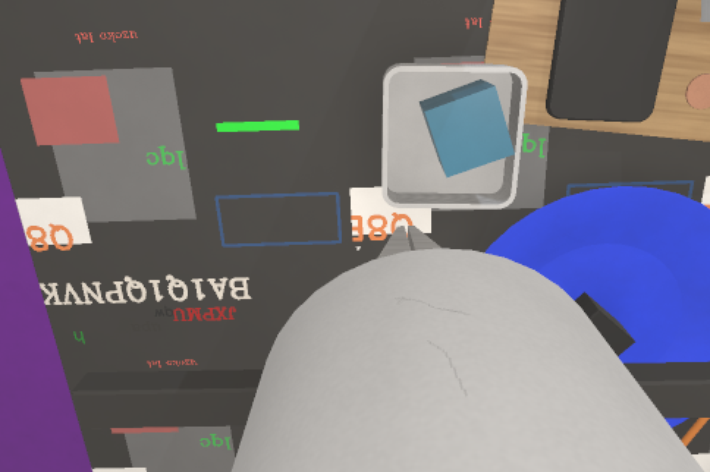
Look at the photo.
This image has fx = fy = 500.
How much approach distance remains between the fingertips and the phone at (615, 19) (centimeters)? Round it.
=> 22 centimeters
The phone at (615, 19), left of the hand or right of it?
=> Right
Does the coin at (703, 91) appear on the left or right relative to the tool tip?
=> Right
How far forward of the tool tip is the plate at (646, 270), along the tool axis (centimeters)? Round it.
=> 22 centimeters
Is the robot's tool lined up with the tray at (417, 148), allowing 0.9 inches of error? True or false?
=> False
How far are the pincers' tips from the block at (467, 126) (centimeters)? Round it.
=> 18 centimeters
